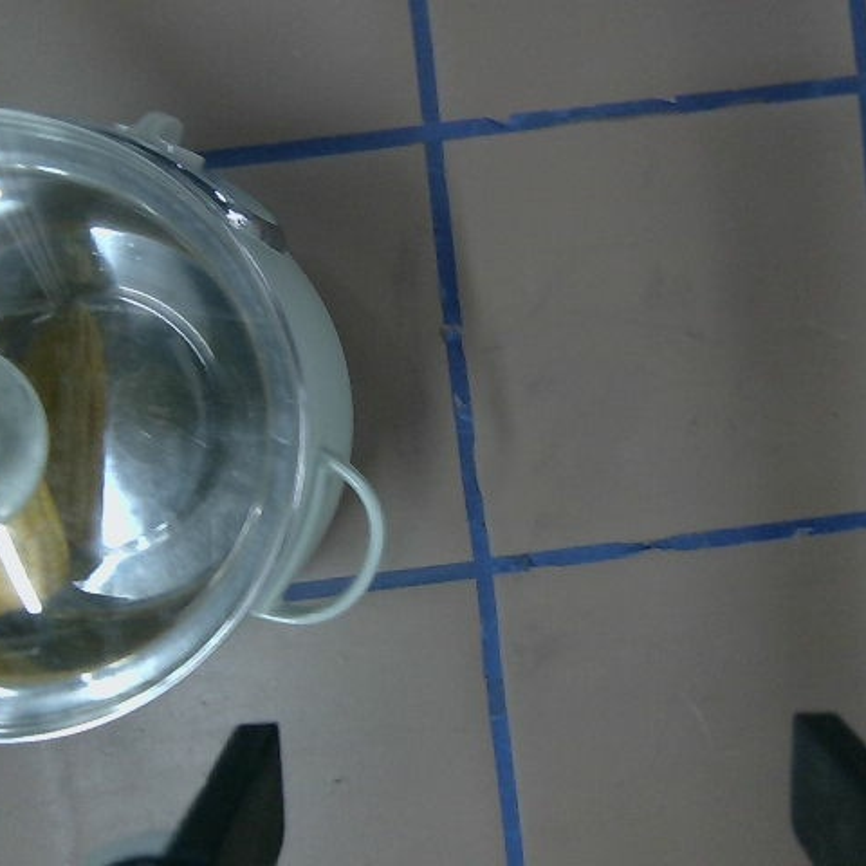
Should the TCP slide left or right to align with the corn at (6, 569)?
1. left
2. right
1
what's the forward distance to the corn at (6, 569) from the fingertips along the tool axis
1. 3.1 inches
2. 6.9 inches
3. 15.0 inches
4. 32.8 inches
2
